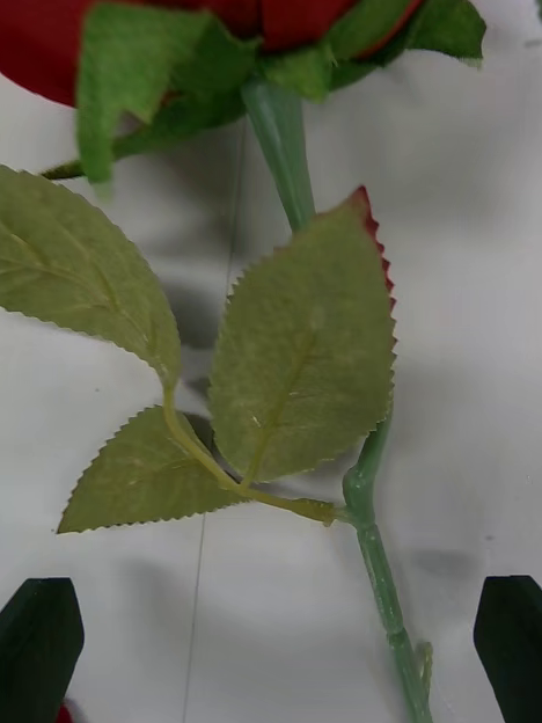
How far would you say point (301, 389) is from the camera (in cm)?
7.6

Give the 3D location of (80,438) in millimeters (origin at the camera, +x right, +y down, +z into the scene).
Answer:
(-51, 21, 121)

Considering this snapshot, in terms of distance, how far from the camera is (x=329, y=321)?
0.210 feet

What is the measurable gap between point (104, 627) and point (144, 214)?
120 mm

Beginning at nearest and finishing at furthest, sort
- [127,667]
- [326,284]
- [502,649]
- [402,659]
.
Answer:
[326,284] < [502,649] < [402,659] < [127,667]

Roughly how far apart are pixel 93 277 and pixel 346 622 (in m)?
0.11

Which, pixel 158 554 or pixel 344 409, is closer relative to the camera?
pixel 344 409

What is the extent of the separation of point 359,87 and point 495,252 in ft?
0.14

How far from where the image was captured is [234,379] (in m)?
0.08

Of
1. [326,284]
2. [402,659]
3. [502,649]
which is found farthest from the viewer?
[402,659]

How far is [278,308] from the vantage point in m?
0.07

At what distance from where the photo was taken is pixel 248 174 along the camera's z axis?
0.323ft

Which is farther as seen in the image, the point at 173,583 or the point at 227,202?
the point at 173,583

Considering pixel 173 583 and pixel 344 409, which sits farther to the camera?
pixel 173 583

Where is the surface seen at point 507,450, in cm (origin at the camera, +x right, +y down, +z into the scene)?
(5.3, 2.0, 10.2)

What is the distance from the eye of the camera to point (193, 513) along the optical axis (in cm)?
11.7

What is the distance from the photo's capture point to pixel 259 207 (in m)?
0.10

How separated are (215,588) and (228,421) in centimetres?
6.4

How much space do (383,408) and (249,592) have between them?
3.03 inches

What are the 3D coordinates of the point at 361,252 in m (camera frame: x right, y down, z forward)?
(0.011, -0.013, 0.056)

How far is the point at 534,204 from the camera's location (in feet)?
0.30

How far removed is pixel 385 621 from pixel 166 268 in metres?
0.10

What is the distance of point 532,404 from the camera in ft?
0.33
